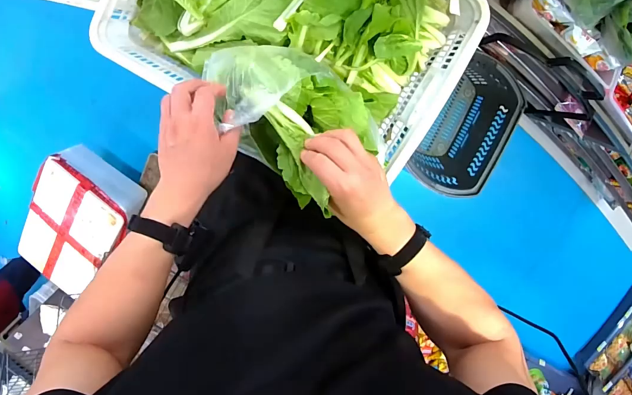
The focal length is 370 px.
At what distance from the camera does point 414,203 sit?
1215 millimetres

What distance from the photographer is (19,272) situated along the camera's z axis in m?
1.523

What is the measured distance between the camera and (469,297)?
43.2 centimetres

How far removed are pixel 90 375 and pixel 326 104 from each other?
0.432 metres

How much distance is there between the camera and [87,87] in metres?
1.470

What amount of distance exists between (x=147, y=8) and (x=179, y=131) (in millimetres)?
374

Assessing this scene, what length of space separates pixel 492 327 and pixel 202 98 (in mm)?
471

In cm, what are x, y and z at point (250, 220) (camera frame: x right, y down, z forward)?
(-10.4, 3.7, 57.5)

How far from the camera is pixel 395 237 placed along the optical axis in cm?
46.9

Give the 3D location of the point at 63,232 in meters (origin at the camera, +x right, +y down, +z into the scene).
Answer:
(-1.007, 0.161, 1.214)

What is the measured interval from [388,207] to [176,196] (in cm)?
26.6

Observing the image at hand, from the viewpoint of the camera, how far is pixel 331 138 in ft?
1.443

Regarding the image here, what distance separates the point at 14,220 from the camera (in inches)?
70.34

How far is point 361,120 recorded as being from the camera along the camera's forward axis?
51.8cm

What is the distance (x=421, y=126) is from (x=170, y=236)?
1.434ft

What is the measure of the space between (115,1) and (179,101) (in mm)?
312

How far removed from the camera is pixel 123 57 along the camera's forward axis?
538mm

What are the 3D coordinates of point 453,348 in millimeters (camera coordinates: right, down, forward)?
(194, 203, 441)
